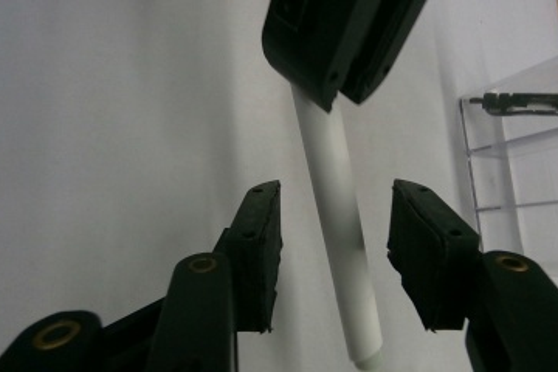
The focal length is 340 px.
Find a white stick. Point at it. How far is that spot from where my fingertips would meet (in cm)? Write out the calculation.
Where the fingertips would meet: at (334, 205), depth: about 11.2 cm
White stick: at (321, 126), depth: about 9.3 cm
Ahead = object depth - fingertip depth = 9.3 - 11.2 = -1.9 cm
Right of the fingertips: about -0.5 cm
Down from the fingertips: about -2.3 cm
Straight-line distance = sqrt(ahead^2 + right^2 + down^2) = sqrt((-1.9)^2 + (-0.5)^2 + (-2.3)^2) = 3.0 cm
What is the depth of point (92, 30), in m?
0.120
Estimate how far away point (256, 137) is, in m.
0.150
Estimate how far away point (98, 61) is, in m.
0.120
